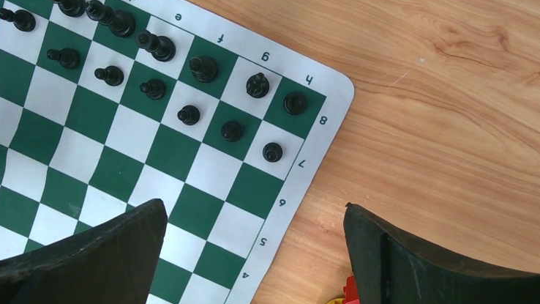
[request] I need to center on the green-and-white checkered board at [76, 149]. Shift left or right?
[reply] left
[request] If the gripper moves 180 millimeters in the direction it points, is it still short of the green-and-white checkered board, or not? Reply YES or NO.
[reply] NO
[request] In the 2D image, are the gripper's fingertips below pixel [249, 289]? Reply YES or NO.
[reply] NO
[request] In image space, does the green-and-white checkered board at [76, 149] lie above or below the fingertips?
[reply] above
